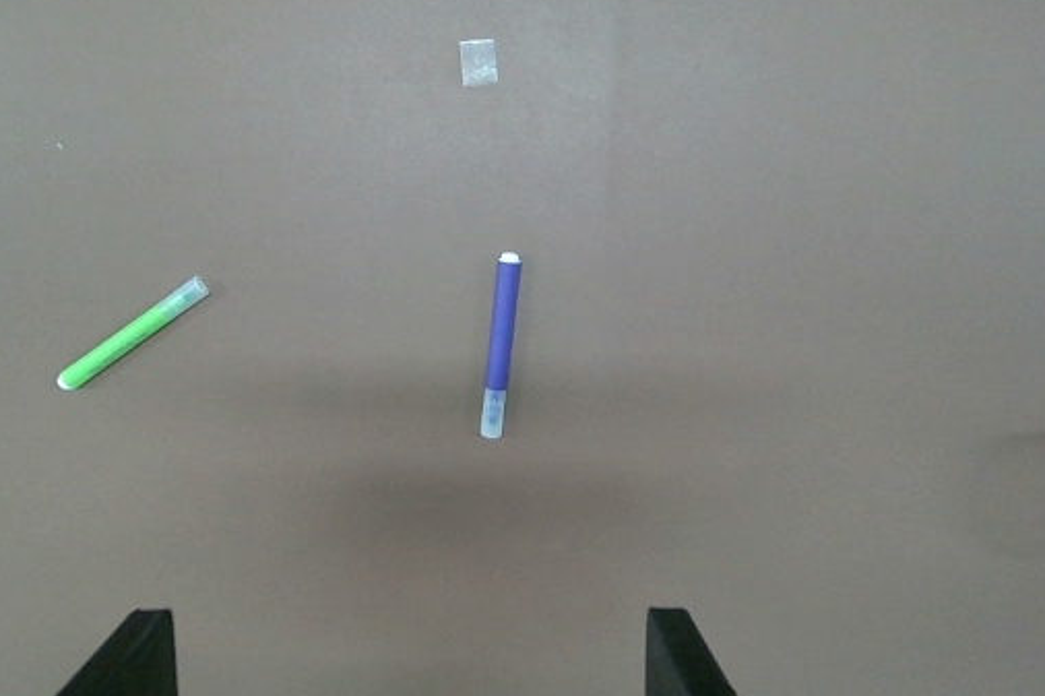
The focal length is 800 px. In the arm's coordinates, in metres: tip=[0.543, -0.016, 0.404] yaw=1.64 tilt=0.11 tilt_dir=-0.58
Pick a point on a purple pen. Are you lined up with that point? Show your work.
Purple pen: at (498, 348)
Where the gripper would land: (485, 313)
Offset right in the picture ≈ 0.009 m
Offset up in the picture ≈ -0.023 m
Picture right, in the arm's axes = (cos(yaw), sin(yaw)) = (cos(1.64), sin(1.64)) = (-0.069, 0.998)
Picture up, in the arm's axes = (-sin(yaw), cos(yaw)) = (-0.998, -0.069)
Move = offset right · picture right + offset up · picture up = 0.009 · (-0.069, 0.998) + (-0.023) · (-0.998, -0.069) = (0.022, 0.011) m
Target = tip + move = (0.543, -0.016) + (0.022, 0.011) = (0.565, -0.005) m
Length of the move = √(0.022² + 0.011²) = 0.025 m
Lined up (within 0.02 m)? 0.025 ≥ 0.02, so no
